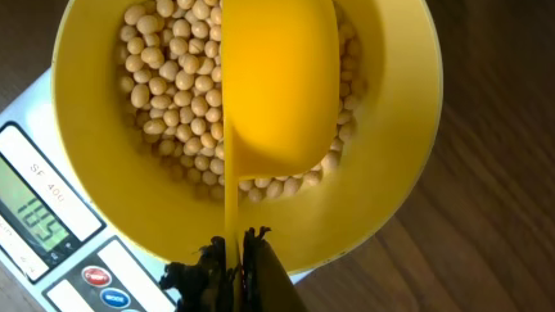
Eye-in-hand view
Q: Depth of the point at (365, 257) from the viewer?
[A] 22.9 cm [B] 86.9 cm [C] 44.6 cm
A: [A]
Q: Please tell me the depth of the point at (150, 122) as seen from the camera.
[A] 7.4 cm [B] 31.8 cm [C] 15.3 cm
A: [C]
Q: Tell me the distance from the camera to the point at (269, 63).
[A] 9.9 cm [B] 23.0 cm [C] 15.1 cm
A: [A]
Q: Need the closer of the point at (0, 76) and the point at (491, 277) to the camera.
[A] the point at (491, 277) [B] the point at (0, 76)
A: [B]
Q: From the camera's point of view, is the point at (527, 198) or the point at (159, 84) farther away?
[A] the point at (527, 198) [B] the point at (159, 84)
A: [A]
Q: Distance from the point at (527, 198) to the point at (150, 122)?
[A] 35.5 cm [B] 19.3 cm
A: [B]
